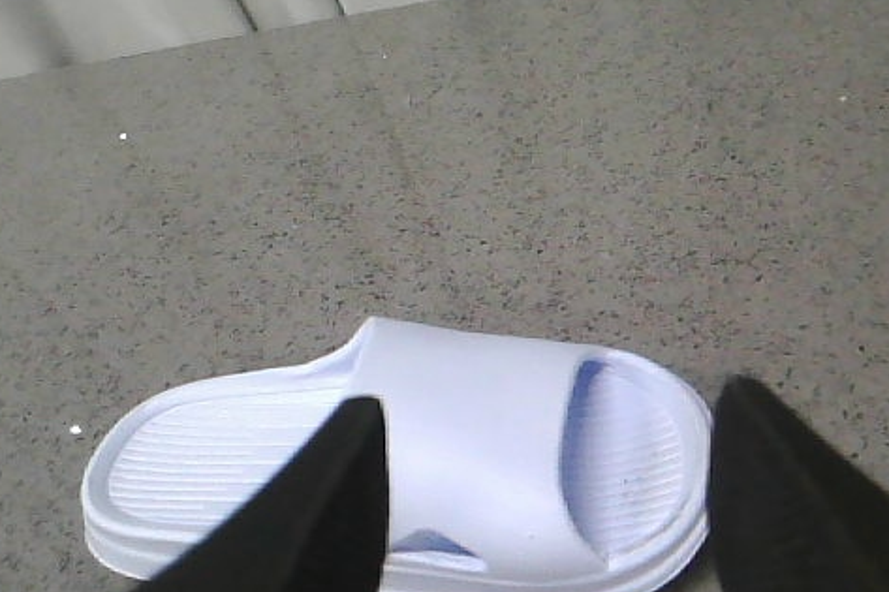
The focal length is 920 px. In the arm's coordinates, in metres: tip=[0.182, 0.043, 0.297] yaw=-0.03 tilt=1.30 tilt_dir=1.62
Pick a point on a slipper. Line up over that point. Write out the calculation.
Slipper: at (549, 463)
Going straight down, the gripper lands: below the image
Error right in the image ≈ -0.037 m
Error up in the image ≈ 0.108 m
Image right, in the arm's axes = (cos(yaw), sin(yaw)) = (cos(-0.03), sin(-0.03)) = (1.000, -0.030)
Image up, in the arm's axes = (-sin(yaw), cos(yaw)) = (0.030, 1.000)
Move = error right · image right + error up · image up = -0.037 · (1.000, -0.030) + 0.108 · (0.030, 1.000) = (-0.034, 0.109) m
Target = tip + move = (0.182, 0.043) + (-0.034, 0.109) = (0.148, 0.152) m
Length of the move = √((-0.034)² + 0.109²) = 0.114 m
Lined up before the move (within 0.02 m)? 0.114 ≥ 0.02, so no
